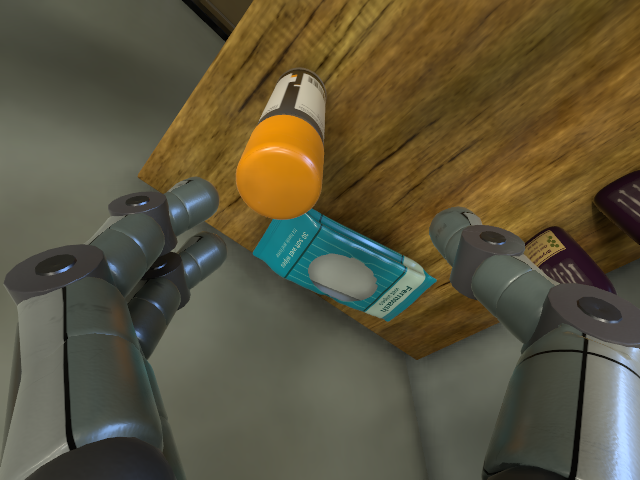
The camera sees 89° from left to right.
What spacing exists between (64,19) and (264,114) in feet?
1.574

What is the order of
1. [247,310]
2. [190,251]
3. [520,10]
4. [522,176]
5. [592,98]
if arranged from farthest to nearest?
[247,310]
[522,176]
[592,98]
[520,10]
[190,251]

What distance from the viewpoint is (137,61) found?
536mm

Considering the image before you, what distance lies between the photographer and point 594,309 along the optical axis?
0.074 m

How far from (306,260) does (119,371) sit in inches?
13.19

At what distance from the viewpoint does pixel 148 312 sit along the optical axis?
0.308ft

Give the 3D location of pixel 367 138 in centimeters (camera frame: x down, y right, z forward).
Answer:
(-10.0, 4.7, 32.4)

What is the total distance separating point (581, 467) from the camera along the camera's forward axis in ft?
0.150

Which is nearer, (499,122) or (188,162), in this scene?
(499,122)

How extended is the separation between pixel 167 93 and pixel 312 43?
1.233 feet

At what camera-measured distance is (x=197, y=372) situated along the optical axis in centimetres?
31.2

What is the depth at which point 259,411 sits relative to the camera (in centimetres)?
33.5

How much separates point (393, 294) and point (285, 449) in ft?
0.684

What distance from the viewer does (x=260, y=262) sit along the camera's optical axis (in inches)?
18.46

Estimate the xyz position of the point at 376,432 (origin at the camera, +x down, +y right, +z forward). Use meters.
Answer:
(0.258, 0.076, 0.440)

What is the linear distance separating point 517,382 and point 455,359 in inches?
20.76

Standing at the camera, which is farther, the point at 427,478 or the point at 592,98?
the point at 427,478

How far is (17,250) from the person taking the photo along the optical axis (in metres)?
0.264

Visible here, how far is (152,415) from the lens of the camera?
48 millimetres

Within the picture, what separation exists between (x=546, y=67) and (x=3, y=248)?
1.541 feet

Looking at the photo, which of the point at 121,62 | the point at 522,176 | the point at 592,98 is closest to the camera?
the point at 592,98

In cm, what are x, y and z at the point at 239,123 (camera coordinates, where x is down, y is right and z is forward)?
(-11.3, -7.8, 31.8)

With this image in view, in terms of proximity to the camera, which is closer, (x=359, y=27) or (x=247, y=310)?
(x=359, y=27)
